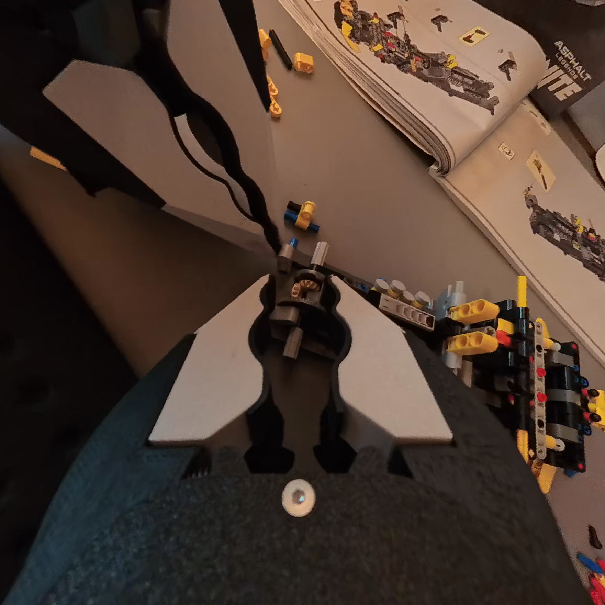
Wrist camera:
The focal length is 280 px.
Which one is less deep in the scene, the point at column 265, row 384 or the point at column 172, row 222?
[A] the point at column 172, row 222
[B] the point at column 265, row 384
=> B
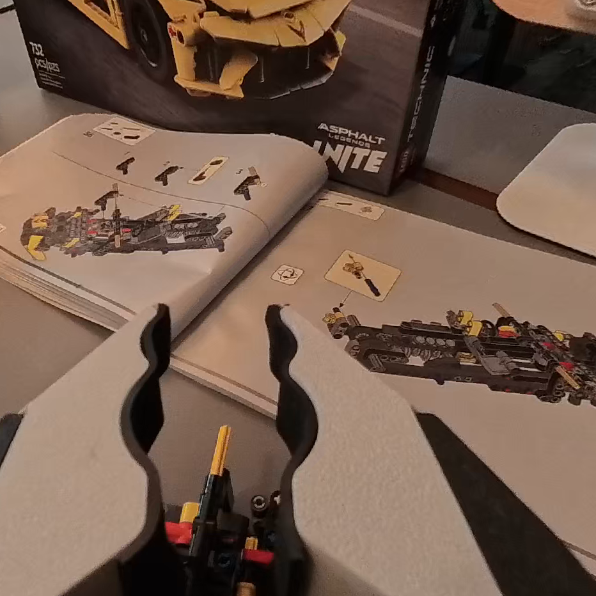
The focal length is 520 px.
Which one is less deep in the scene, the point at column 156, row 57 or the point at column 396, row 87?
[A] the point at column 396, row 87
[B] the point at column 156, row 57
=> A
